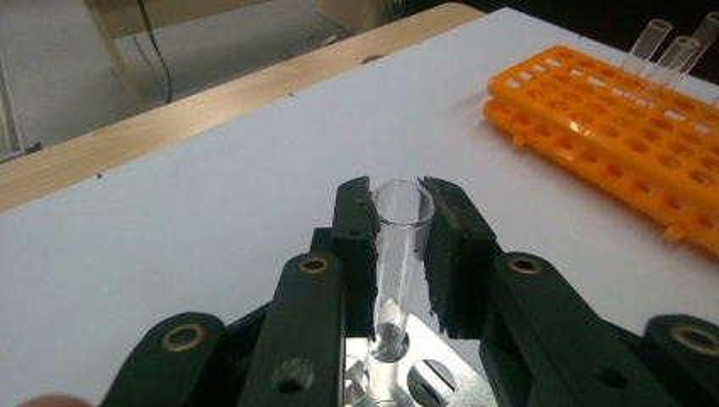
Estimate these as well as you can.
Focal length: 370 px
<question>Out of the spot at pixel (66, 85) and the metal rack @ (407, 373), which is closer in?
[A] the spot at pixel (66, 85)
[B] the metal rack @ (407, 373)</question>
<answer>[B]</answer>
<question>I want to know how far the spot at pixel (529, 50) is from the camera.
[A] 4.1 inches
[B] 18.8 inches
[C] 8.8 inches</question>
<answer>[B]</answer>
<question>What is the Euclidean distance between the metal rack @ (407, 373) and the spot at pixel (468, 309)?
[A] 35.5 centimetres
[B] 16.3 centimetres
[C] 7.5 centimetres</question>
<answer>[C]</answer>
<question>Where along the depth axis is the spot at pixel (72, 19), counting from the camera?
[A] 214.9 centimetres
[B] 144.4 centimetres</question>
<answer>[A]</answer>
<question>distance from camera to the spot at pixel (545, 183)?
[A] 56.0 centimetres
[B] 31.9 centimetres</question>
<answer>[B]</answer>
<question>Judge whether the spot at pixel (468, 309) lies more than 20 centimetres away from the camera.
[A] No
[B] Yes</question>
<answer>[A]</answer>
